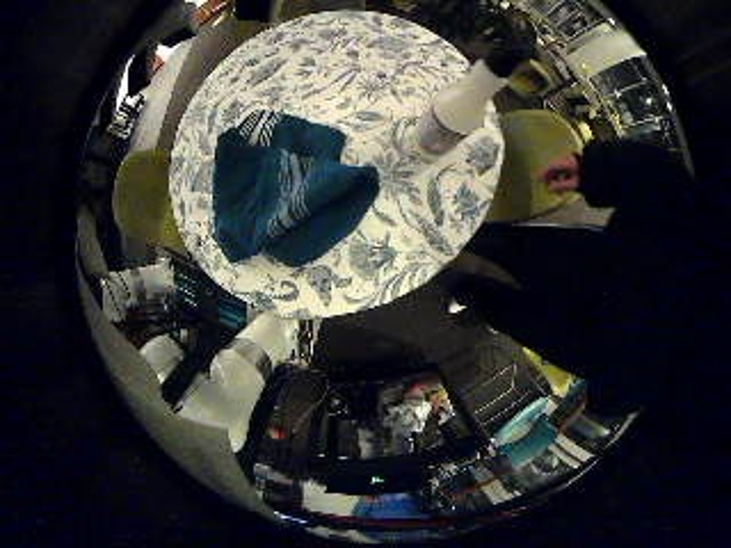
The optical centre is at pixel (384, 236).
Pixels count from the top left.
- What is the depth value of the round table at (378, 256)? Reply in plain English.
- 32.1 centimeters from the camera.
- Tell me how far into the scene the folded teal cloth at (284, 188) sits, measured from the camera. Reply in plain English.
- I'd estimate 26.0 centimeters.
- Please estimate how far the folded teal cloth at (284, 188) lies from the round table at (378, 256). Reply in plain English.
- 20.6 centimeters
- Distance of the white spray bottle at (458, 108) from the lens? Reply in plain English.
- Approximately 19.1 centimeters.
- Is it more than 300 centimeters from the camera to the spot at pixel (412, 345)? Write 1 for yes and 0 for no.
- 0
